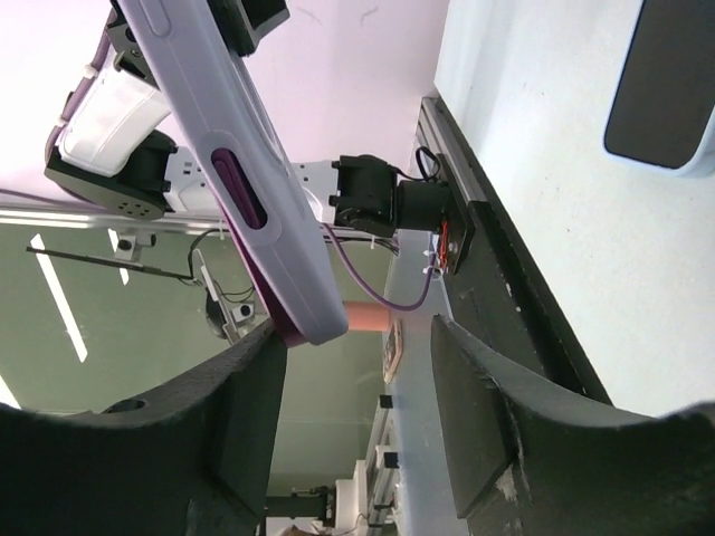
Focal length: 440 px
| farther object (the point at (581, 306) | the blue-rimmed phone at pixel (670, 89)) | point at (581, 306) |
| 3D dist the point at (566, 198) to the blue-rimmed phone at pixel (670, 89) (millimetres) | 105 |
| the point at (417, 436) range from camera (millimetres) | 657 |
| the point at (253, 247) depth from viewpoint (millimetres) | 108 |
